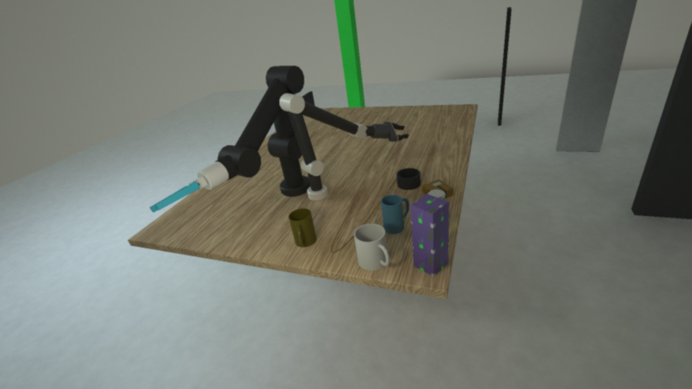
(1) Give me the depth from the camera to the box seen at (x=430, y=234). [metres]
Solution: 0.87
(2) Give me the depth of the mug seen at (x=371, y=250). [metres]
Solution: 0.95
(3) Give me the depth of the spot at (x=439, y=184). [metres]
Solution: 1.29
